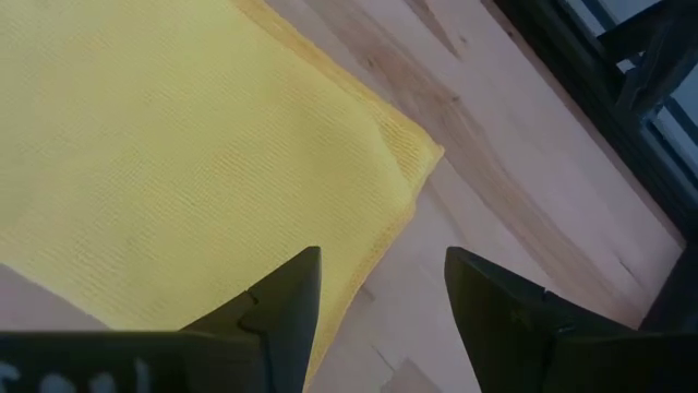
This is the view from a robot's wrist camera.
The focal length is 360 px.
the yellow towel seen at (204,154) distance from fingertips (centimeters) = 10
